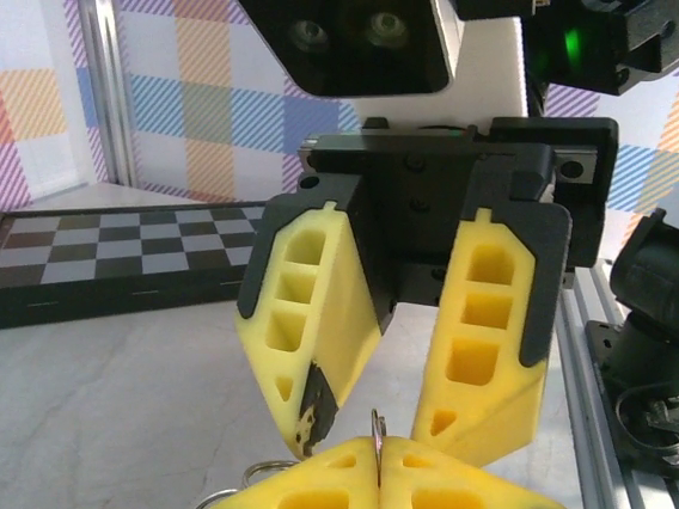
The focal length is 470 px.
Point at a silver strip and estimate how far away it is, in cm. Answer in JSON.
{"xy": [123, 173], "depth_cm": 79.8}
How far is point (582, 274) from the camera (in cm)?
62.7
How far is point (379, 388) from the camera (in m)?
0.39
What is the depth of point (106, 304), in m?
0.42
